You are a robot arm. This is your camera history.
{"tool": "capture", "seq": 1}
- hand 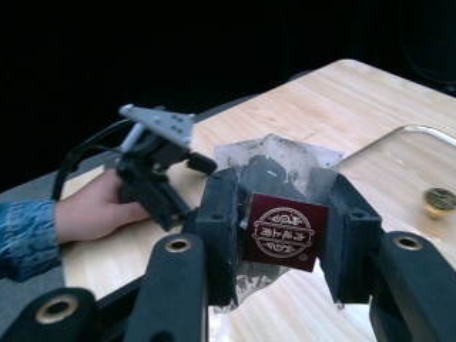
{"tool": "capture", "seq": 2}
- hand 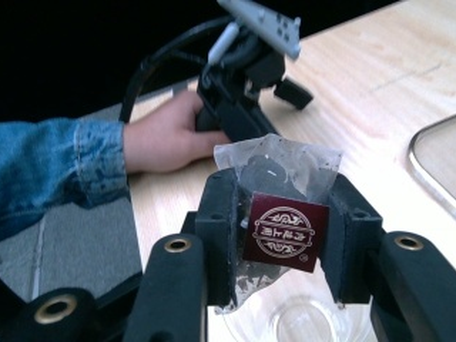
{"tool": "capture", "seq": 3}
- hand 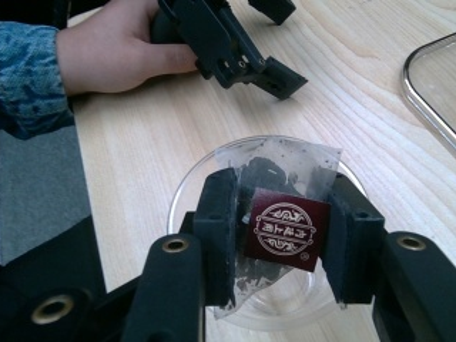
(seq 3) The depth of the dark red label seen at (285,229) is 0.09 m.
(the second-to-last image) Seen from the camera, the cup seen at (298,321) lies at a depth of 0.21 m.
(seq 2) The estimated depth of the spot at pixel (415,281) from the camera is 0.06 m.
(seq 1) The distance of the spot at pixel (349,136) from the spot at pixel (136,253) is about 0.33 m.
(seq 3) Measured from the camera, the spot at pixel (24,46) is 0.23 m away.
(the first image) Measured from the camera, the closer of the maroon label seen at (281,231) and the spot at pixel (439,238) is the maroon label seen at (281,231).
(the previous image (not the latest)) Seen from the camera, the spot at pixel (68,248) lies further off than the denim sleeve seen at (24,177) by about 0.86 m.
